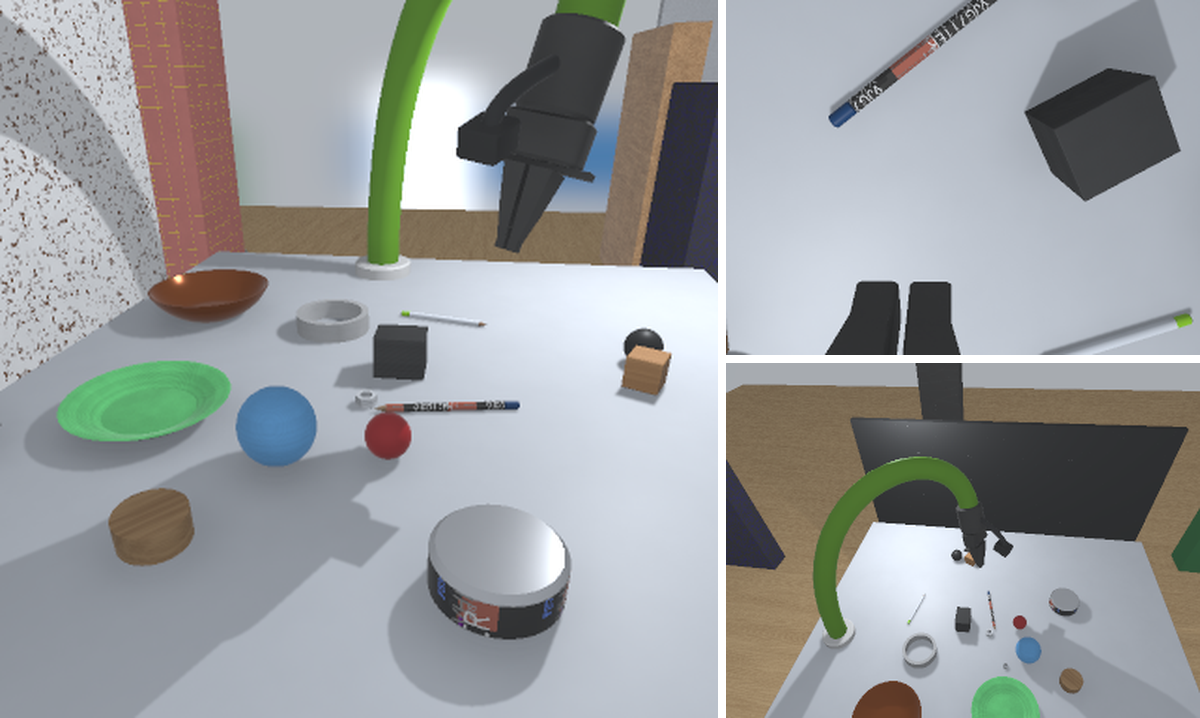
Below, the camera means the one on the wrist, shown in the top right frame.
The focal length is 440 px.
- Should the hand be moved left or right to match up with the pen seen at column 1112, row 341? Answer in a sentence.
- The lateral correction needed for the pen seen at column 1112, row 341 is to the right.
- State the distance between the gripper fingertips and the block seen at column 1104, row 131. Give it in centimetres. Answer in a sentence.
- From the end effector fingertips to the block seen at column 1104, row 131 it is 14.5 centimetres.
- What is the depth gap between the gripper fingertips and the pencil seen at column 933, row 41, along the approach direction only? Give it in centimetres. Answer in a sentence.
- The along-axis distance from the fingertips to the pencil seen at column 933, row 41 works out to 15.3 centimetres.
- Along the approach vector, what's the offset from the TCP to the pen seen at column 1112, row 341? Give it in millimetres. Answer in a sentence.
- The forward offset of the pen seen at column 1112, row 341 from the gripper's fingertips along the gripper's axis is 114 millimetres.
